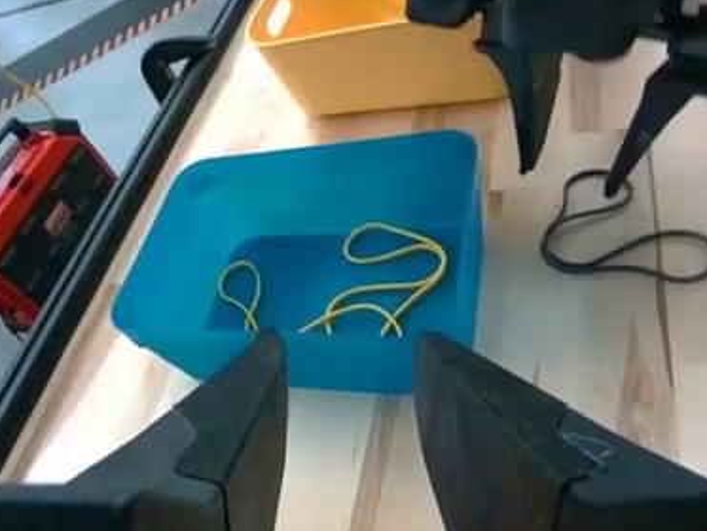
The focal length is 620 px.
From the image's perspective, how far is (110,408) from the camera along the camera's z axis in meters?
0.36

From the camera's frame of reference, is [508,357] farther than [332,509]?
Yes

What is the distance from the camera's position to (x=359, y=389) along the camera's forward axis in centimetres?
31.8

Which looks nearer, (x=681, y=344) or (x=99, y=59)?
(x=681, y=344)

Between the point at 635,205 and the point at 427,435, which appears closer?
the point at 427,435

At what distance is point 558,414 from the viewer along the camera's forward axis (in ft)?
0.25

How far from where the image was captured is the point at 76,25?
3051 mm

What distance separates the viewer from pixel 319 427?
316mm

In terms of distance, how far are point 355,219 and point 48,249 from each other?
1455mm

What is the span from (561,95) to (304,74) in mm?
174

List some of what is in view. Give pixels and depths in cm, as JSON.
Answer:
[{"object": "blue basket", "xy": [309, 262], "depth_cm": 38.4}]

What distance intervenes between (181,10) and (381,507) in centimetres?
290.0

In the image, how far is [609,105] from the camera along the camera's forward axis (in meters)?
0.39

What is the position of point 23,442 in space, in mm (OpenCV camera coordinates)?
(-207, 111, 368)

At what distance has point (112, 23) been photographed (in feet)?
9.56

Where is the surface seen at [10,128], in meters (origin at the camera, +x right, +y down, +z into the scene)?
(-0.929, -0.372, 1.564)

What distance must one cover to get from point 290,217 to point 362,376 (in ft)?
0.44

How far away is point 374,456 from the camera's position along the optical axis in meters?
0.30
